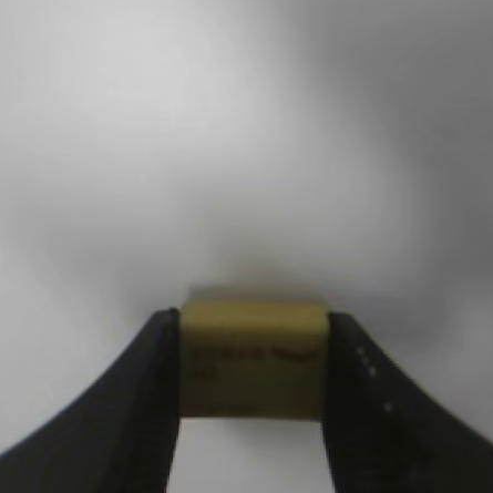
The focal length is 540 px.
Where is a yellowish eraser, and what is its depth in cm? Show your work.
Position in the image: (253, 357)
Endpoints: (181, 358), (326, 361)
Size in the image = √((326 - 181)² + (361 - 358)²) = 145 px
True size ≈ 2.9 cm
Distance = focal length · true size / size in the image = 540 · 2.9 / 145 = 10.8 cm
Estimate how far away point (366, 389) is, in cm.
8.6
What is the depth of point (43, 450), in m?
0.069
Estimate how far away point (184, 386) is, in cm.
11.1
